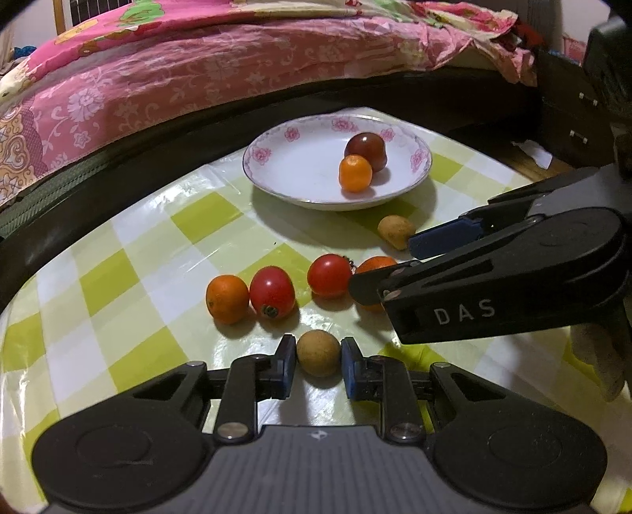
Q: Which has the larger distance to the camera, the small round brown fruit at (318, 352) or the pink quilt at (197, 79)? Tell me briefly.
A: The pink quilt, I'd say.
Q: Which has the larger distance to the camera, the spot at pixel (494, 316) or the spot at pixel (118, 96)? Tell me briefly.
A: The spot at pixel (118, 96), I'd say.
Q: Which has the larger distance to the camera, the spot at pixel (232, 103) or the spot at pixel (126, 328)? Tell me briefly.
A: The spot at pixel (232, 103), I'd say.
